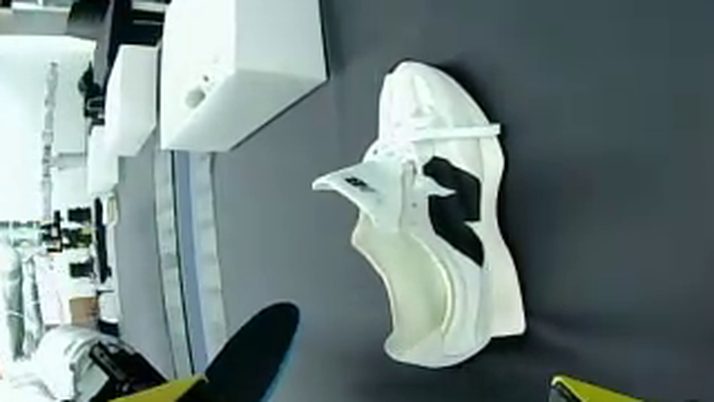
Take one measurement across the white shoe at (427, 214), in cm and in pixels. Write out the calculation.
Physical span ≈ 14.3 cm
Edges: (354, 247), (501, 182)
Span in the image = √((501 − 354)² + (247 − 182)²) = 161 px
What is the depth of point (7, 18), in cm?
340.1
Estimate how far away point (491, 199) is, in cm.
41.3
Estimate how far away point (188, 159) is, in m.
1.165
